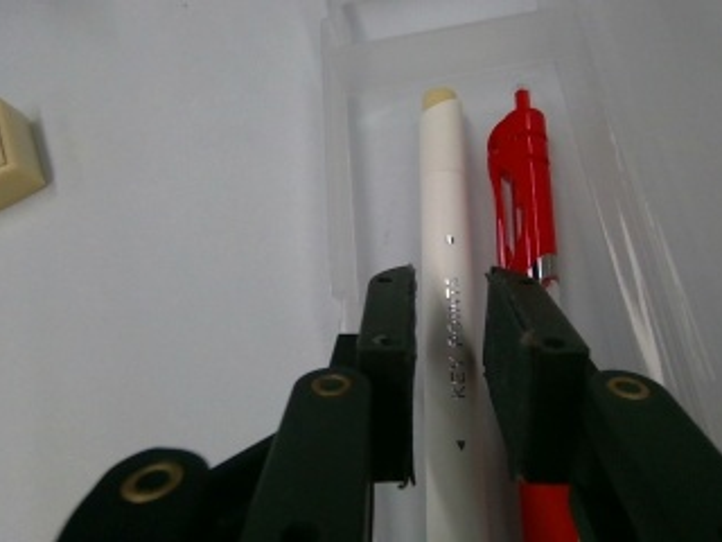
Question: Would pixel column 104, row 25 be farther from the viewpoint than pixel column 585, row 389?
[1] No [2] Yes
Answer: [2]

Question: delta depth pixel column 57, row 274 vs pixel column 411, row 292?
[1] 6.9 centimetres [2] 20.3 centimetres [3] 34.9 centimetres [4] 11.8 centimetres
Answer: [1]

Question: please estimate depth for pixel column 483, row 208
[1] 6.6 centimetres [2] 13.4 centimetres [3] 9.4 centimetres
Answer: [2]

